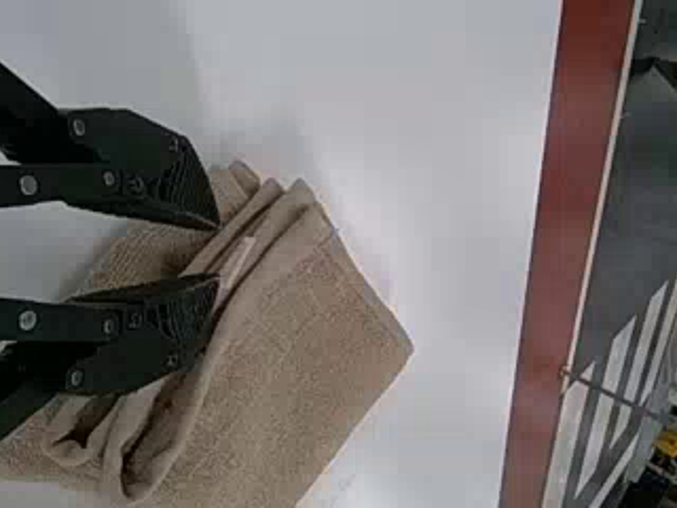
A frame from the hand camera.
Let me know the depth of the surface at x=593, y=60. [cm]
216.5 cm
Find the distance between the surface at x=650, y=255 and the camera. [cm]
406.2 cm
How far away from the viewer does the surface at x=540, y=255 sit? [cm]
244.0 cm
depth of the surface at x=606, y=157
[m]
2.648 m
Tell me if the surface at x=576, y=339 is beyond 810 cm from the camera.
nope
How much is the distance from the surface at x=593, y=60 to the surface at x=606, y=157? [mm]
710 mm
